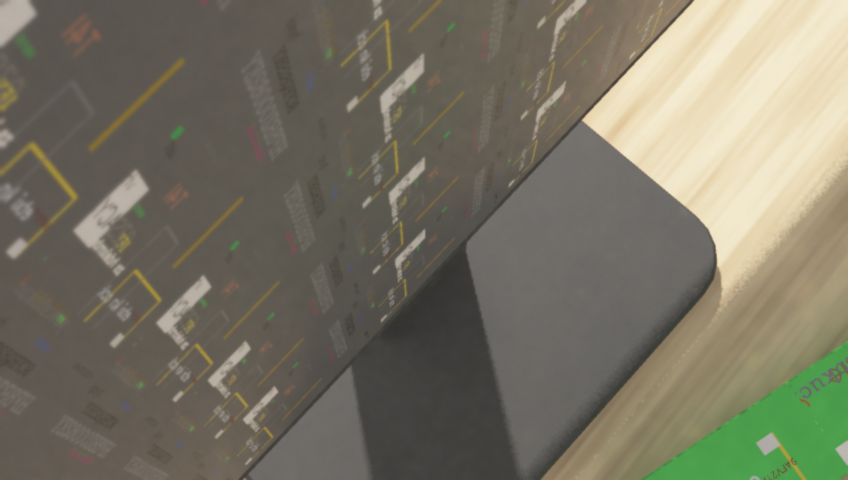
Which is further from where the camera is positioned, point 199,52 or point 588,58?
point 588,58

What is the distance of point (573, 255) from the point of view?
602mm

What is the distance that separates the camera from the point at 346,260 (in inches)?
15.41

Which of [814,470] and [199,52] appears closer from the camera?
[199,52]

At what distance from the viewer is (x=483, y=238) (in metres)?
0.604

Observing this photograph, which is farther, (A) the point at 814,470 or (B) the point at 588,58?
(A) the point at 814,470

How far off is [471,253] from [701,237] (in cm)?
10.3

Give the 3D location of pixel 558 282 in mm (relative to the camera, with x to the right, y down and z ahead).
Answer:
(59, 19, 598)

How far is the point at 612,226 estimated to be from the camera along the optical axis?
60.5 cm

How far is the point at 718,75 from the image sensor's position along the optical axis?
25.03 inches

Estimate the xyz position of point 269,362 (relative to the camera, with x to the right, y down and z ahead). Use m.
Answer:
(-0.046, 0.036, 0.404)

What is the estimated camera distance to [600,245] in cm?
60.3

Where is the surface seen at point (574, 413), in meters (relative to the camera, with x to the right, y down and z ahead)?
(0.065, 0.074, 0.582)

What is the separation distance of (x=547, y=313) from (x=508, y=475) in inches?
2.86

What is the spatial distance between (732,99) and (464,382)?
0.607 feet

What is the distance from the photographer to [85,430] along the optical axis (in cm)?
30.7

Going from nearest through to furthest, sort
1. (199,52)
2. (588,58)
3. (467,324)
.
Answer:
1. (199,52)
2. (588,58)
3. (467,324)

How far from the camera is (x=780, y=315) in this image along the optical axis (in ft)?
1.982

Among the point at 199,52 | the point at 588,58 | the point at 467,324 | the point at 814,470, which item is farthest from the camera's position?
the point at 467,324

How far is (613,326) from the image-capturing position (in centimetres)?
59.3

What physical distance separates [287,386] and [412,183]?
0.097m

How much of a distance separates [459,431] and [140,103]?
0.388m

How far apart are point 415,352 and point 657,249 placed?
11.7 cm
